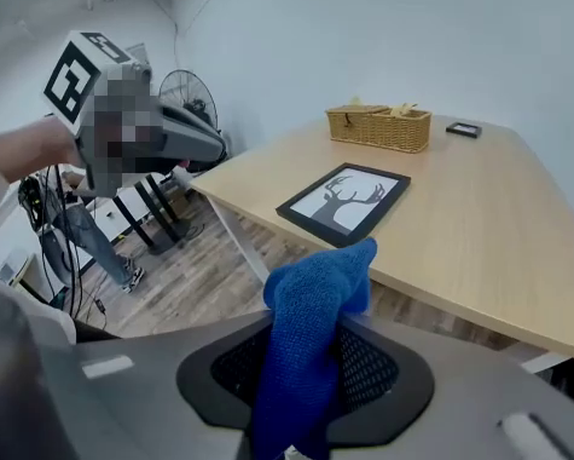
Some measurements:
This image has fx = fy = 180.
Give me the range from the camera to the spot at pixel (x=351, y=291). I need it in centimeters. 10.8 cm or so.
The spot at pixel (x=204, y=76) and the spot at pixel (x=423, y=291): which of them is farther from the lens? The farther one is the spot at pixel (x=204, y=76).
The spot at pixel (x=347, y=354) and the spot at pixel (x=384, y=207): which of them is farther from the lens? The spot at pixel (x=384, y=207) is deeper.
what depth is the spot at pixel (x=193, y=119) at
I need it in centimeters. Maybe 18.8 cm.
